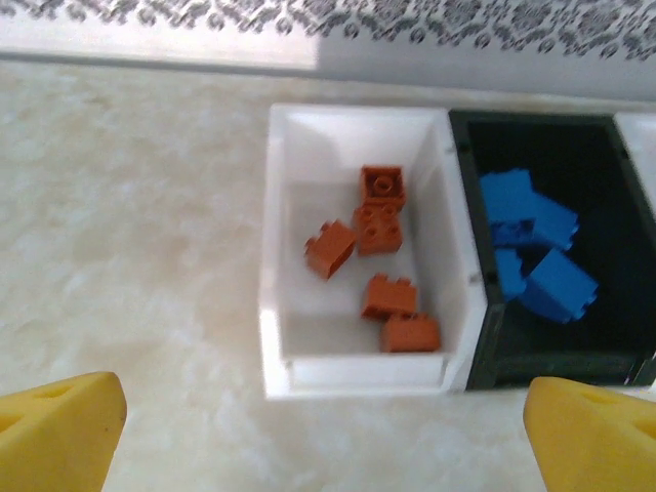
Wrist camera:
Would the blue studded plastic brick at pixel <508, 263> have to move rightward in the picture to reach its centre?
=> no
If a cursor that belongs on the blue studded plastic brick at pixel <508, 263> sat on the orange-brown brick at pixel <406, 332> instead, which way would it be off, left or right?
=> left
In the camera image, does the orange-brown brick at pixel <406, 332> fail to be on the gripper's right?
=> no
